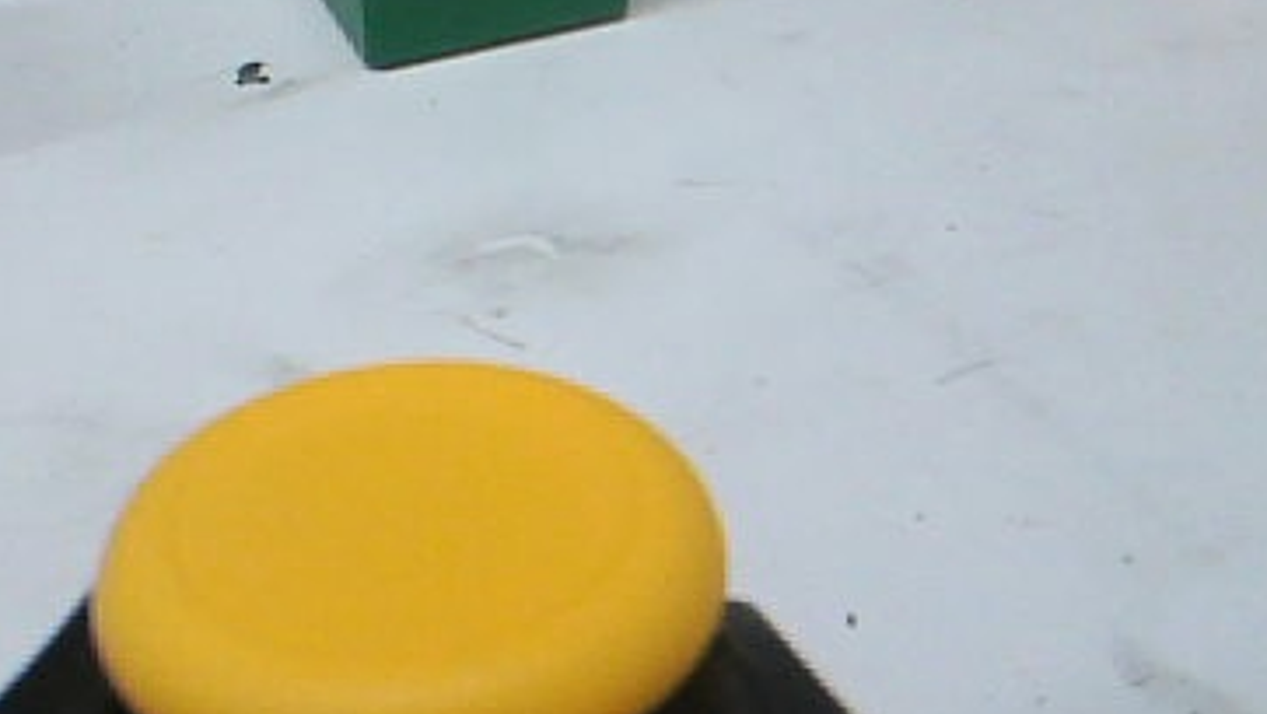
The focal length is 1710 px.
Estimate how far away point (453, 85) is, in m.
0.284
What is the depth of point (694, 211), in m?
0.255
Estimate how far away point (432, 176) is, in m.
0.263
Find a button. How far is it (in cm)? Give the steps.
Position in the image: (397, 589)
Edges: (96, 589), (722, 589)
Size in pixels = 722 - 96 = 626 px
Real size ≈ 3.8 cm
Depth = focal length × real size / size in pixels = 1710 × 3.8 / 626 = 10.4 cm
